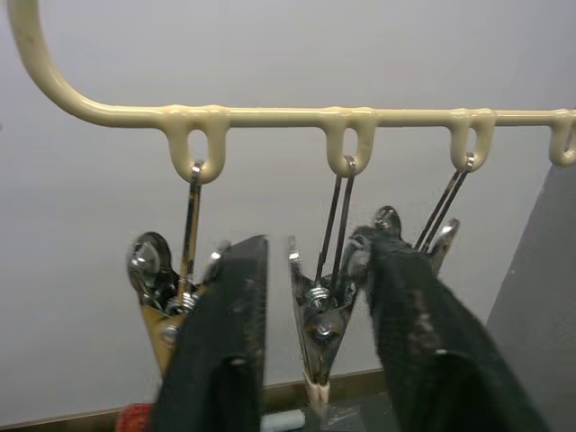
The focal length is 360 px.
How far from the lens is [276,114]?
0.398ft

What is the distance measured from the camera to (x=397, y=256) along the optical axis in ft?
0.27

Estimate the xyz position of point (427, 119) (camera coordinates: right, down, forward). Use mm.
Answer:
(54, -36, 134)

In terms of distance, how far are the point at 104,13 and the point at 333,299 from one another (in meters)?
0.66

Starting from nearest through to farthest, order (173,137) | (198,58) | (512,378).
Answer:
(512,378), (173,137), (198,58)

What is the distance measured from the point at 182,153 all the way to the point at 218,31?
588 mm

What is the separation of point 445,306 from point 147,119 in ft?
0.33

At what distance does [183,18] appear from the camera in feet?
1.97

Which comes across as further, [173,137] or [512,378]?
[173,137]

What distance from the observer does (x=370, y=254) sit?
0.09 meters

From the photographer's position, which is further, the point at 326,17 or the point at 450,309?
the point at 326,17

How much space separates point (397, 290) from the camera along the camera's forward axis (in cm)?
7.3

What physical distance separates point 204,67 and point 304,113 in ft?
1.91

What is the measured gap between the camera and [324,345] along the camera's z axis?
0.12 meters

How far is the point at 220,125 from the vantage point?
11.8 centimetres

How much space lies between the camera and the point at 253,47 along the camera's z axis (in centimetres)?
63.8

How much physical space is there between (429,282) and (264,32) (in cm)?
65.7

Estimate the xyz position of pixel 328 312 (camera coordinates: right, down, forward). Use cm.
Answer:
(1.3, 3.1, 10.9)

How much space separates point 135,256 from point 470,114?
0.13m

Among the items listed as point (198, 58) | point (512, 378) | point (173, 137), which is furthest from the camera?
point (198, 58)

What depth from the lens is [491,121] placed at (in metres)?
0.14

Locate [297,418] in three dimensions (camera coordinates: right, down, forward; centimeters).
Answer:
(3.2, 55.5, 94.8)
